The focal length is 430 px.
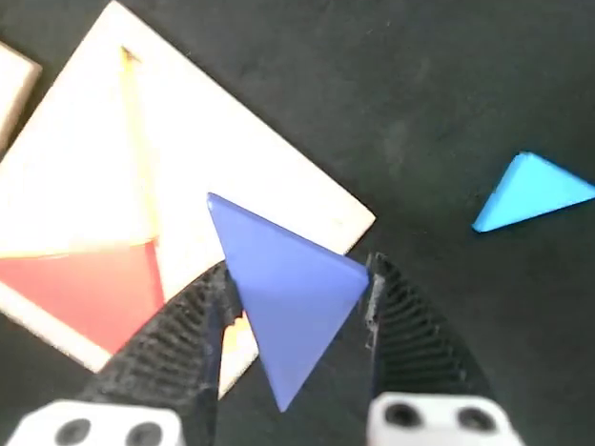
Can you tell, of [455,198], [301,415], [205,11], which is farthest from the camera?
[301,415]

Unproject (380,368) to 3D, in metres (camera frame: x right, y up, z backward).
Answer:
(0.017, -0.030, -0.090)

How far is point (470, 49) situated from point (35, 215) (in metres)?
0.179

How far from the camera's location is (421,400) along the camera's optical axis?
0.265ft

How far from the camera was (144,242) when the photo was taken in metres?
0.173

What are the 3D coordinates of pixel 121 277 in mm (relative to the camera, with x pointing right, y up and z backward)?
(-71, -22, -175)

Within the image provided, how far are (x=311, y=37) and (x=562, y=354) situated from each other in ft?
0.576

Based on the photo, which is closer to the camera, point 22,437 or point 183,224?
point 22,437

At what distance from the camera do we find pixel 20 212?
0.168m

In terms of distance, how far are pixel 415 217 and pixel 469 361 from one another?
0.307 ft

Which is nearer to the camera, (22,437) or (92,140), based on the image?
(22,437)

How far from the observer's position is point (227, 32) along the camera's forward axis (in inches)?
6.29

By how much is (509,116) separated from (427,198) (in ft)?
0.144

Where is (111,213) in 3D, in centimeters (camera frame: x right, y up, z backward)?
(-7.3, 0.4, -17.0)

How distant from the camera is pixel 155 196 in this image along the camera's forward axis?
0.172m

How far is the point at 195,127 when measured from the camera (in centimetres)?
16.5

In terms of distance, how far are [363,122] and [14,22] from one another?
13.5 cm

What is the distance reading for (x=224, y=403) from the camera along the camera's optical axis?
0.199 meters

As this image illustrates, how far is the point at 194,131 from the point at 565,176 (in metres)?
0.143

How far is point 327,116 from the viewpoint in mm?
168

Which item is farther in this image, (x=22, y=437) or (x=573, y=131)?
(x=573, y=131)

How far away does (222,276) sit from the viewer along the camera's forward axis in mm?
122

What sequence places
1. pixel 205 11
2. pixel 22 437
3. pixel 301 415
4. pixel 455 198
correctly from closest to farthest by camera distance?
1. pixel 22 437
2. pixel 205 11
3. pixel 455 198
4. pixel 301 415
